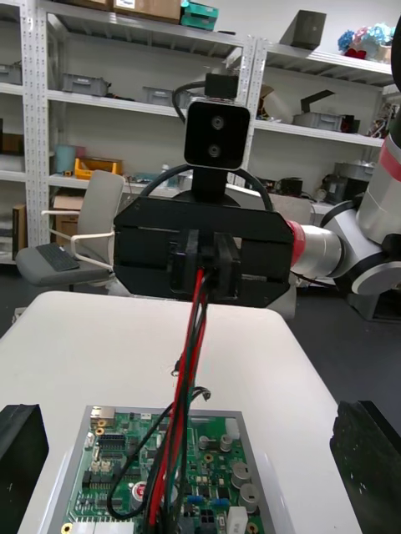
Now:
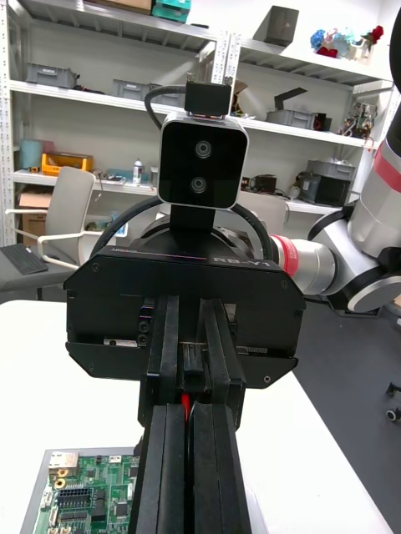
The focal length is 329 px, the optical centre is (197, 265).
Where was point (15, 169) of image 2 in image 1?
[50, 173]
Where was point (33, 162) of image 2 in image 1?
[67, 166]
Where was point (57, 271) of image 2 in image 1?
[87, 269]
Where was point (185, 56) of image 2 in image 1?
[212, 62]
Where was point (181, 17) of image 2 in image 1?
[209, 25]
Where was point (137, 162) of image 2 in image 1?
[164, 165]
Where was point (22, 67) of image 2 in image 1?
[59, 77]
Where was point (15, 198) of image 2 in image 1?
[49, 201]
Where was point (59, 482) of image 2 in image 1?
[99, 430]
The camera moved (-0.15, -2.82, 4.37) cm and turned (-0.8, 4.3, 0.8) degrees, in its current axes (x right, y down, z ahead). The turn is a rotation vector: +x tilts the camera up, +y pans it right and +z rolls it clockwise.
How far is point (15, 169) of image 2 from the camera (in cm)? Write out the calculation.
Match in image 1: (50, 173)
Lens distortion: small
With the camera's turn undone = (50, 173) rotated by (0.8, -4.3, -0.8) degrees = (17, 167)
Shift in x = 17 - 15 = 2 px, too small to triangulate
Depth by eye ≈ 235.3 cm
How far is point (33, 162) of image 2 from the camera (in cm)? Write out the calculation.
Match in image 1: (67, 166)
Lens distortion: small
With the camera's turn undone = (67, 166) rotated by (0.8, -4.3, -0.8) degrees = (35, 160)
Shift in x = 35 - 33 = 2 px, too small to triangulate
Depth by eye ≈ 235.7 cm
